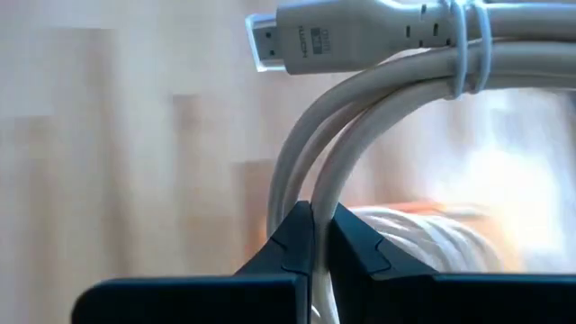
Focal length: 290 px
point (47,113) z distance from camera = 0.216 m.
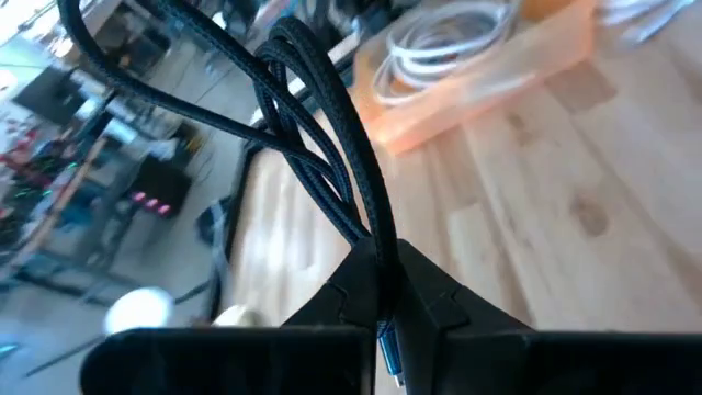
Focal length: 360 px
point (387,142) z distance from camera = 0.435 m.
